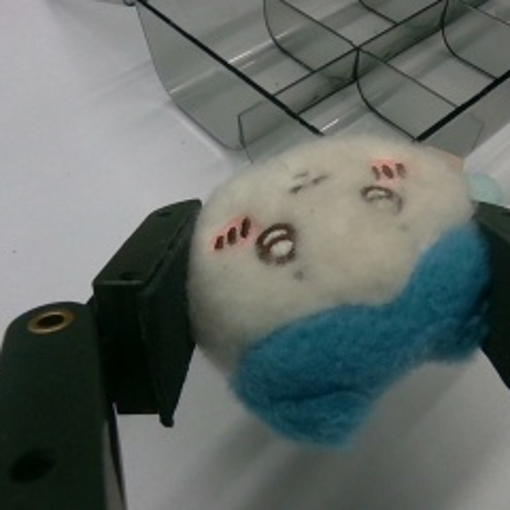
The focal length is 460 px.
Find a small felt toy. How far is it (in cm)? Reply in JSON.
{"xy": [338, 279], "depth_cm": 7.0}
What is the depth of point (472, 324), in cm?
8.1
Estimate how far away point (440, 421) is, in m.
0.13
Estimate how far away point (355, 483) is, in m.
0.12
